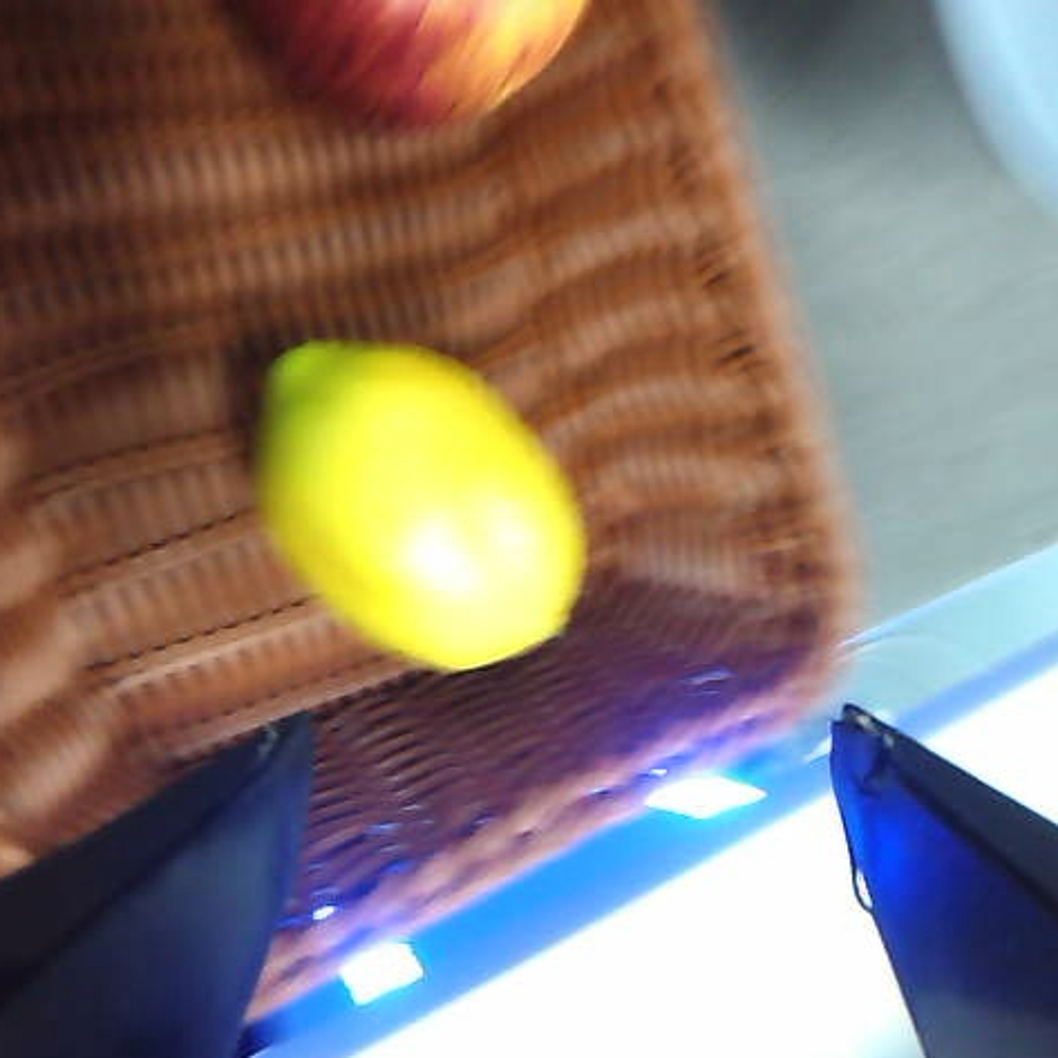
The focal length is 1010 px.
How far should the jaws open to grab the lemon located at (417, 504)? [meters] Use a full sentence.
A grasp on the lemon located at (417, 504) requires a jaw opening of about 0.056 m.

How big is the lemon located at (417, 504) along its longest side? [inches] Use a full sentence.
The longest side of the lemon located at (417, 504) is approximately 3.3 in.

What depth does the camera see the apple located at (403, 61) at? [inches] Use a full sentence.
The distance from the camera to the apple located at (403, 61) is 7.9 in.

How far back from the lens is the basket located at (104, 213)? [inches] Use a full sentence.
The z-distance from the camera to the basket located at (104, 213) is 8.7 in.

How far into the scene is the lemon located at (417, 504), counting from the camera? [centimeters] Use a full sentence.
The lemon located at (417, 504) sits 20.5 cm from the camera.

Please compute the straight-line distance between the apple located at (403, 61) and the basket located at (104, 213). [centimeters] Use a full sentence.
The actual distance between the apple located at (403, 61) and the basket located at (104, 213) is close to 7.6 cm.

